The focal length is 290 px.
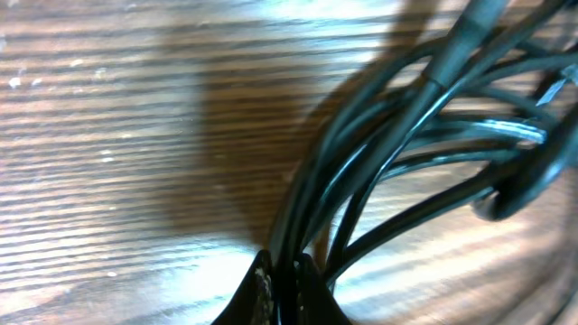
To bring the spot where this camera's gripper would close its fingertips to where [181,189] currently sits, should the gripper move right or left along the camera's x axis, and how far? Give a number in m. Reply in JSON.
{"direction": "left", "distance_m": 0.033}

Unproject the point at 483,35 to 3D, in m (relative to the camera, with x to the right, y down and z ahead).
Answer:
(0.054, -0.036, 0.082)

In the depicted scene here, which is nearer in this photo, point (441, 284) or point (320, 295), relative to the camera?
point (320, 295)

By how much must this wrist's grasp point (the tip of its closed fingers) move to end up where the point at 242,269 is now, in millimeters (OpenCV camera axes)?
(-16, 4, 9)

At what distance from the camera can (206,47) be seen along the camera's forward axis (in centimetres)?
8.0

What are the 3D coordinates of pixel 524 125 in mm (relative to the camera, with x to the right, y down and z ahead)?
(76, -12, 94)

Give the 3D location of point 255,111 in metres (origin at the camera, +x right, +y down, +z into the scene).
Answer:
(-0.010, -0.015, 0.087)

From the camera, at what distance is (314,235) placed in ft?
0.32

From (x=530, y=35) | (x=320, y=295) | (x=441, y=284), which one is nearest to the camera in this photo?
(x=320, y=295)

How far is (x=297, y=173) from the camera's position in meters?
0.09

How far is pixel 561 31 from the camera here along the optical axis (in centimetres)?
8.8

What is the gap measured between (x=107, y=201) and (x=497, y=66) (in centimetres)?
12.7

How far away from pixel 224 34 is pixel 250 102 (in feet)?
0.06

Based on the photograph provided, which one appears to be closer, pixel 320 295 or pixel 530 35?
pixel 320 295

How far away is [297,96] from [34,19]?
0.231 feet

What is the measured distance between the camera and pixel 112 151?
0.09 metres

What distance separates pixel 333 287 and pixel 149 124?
0.09m

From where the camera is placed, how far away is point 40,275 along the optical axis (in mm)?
97

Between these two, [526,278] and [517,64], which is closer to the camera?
[517,64]

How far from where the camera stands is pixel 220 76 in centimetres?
8.3

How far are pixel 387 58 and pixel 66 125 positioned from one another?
95 millimetres

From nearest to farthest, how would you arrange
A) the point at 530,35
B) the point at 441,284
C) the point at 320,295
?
the point at 320,295, the point at 530,35, the point at 441,284

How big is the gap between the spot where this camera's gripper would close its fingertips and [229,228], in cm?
2.3

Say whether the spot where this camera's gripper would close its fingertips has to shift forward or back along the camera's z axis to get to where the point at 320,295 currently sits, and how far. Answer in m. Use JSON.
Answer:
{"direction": "back", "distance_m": 0.031}

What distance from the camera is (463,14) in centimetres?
8.3

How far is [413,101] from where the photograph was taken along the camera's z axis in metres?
0.09

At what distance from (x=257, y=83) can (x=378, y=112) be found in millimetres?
37
